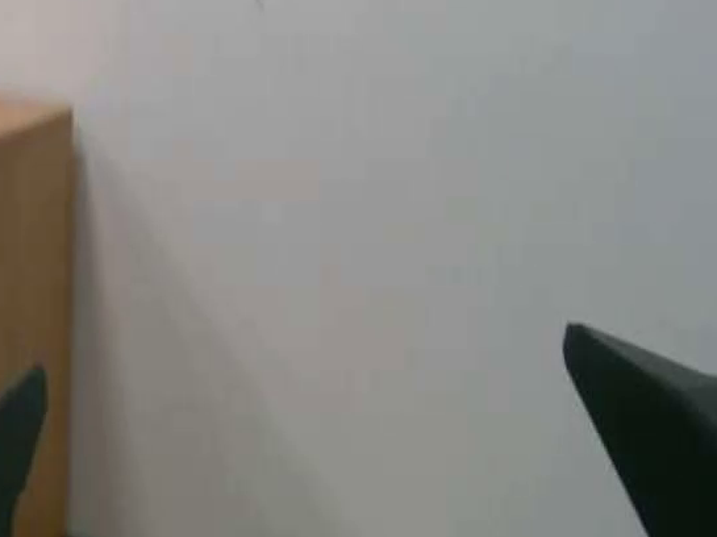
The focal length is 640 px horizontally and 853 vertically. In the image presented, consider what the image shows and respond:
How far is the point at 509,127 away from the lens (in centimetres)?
65.9

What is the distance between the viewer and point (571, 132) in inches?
26.17

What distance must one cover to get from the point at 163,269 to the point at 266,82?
18.1 centimetres

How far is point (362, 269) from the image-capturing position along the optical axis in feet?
2.215

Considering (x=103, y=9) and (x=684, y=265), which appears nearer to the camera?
(x=103, y=9)

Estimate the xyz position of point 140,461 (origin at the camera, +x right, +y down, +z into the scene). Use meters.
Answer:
(-0.249, 0.165, 0.700)

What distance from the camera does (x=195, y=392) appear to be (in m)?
0.688

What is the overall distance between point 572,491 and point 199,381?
425mm

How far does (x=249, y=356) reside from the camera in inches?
26.95

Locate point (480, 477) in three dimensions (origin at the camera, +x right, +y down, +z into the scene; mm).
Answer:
(133, 174, 736)

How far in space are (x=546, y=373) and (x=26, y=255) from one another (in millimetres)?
530

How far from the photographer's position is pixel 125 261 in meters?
0.651

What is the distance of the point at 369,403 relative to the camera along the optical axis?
0.707 meters

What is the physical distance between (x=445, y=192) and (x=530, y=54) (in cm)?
12.4

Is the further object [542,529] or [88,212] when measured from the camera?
[542,529]

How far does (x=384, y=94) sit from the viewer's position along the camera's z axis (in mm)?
641

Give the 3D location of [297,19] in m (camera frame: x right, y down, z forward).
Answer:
(-0.060, -0.180, 0.619)

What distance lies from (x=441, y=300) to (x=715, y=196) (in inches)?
10.76

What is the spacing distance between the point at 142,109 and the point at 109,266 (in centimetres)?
13.0

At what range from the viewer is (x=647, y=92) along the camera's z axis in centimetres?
66.3

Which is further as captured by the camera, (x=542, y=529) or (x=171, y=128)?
(x=542, y=529)
